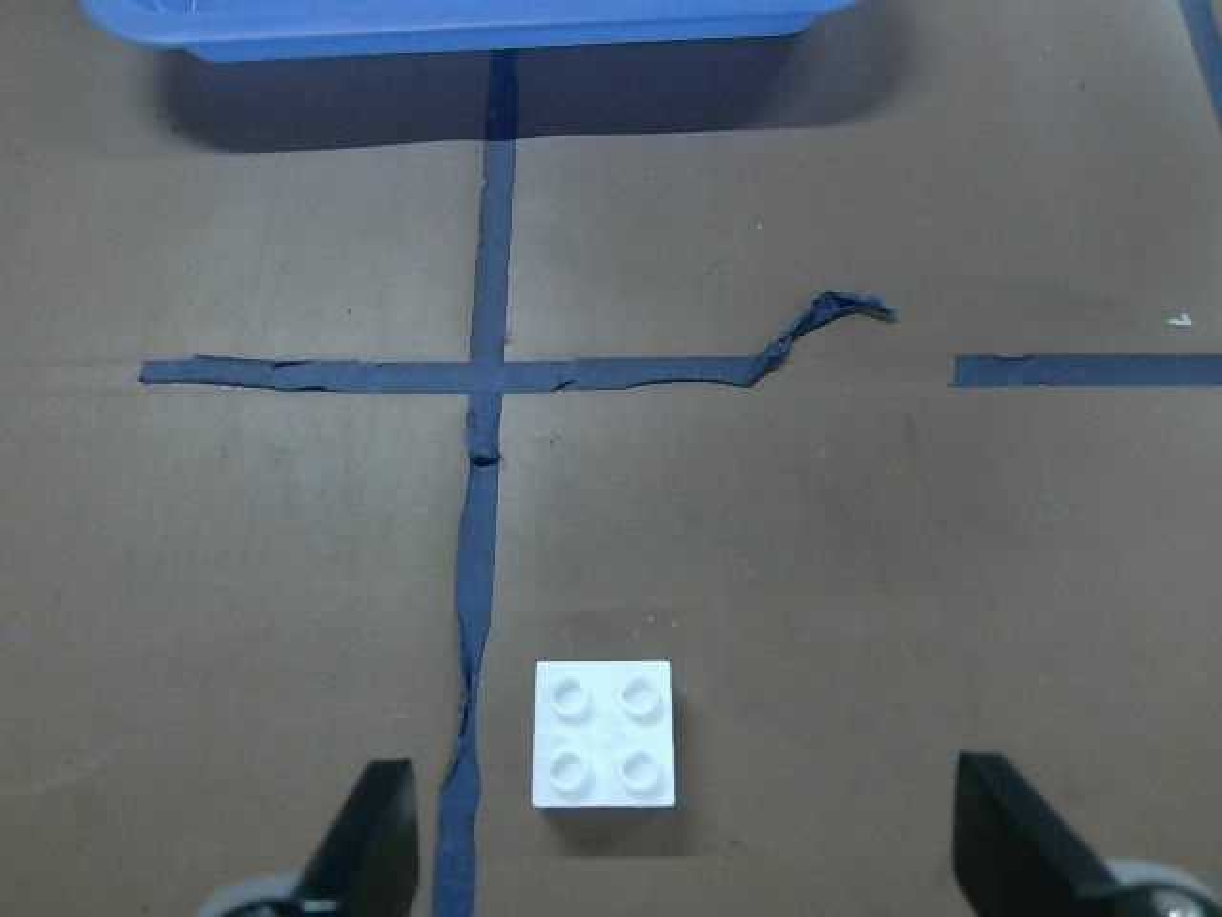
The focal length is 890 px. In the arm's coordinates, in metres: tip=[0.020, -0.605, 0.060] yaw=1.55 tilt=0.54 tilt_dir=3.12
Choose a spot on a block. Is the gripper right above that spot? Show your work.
Block: at (604, 715)
Going straight down, the gripper lands at: (670, 794)
Error right in the picture ≈ -0.014 m
Error up in the picture ≈ 0.017 m
Picture right, in the arm's axes = (cos(yaw), sin(yaw)) = (cos(1.55), sin(1.55)) = (0.021, 1.000)
Picture up, in the arm's axes = (-sin(yaw), cos(yaw)) = (-1.000, 0.021)
Move = error right · picture right + error up · picture up = -0.014 · (0.021, 1.000) + 0.017 · (-1.000, 0.021) = (-0.017, -0.014) m
Goal = tip + move = (0.020, -0.605) + (-0.017, -0.014) = (0.003, -0.619) m
Distance to move = √((-0.017)² + (-0.014)²) = 0.022 m
Lined up (within 0.02 m)? 0.022 ≥ 0.02, so no
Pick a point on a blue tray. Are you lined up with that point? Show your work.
Blue tray: at (218, 29)
Going straight down, the gripper lands at: (670, 794)
Error right in the picture ≈ -0.129 m
Error up in the picture ≈ 0.219 m
Picture right, in the arm's axes = (cos(yaw), sin(yaw)) = (cos(1.55), sin(1.55)) = (0.021, 1.000)
Picture up, in the arm's axes = (-sin(yaw), cos(yaw)) = (-1.000, 0.021)
Move = error right · picture right + error up · picture up = -0.129 · (0.021, 1.000) + 0.219 · (-1.000, 0.021) = (-0.222, -0.124) m
Goal = tip + move = (0.020, -0.605) + (-0.222, -0.124) = (-0.202, -0.729) m
Distance to move = √((-0.222)² + (-0.124)²) = 0.254 m
Lined up (within 0.02 m)? 0.254 ≥ 0.02, so no
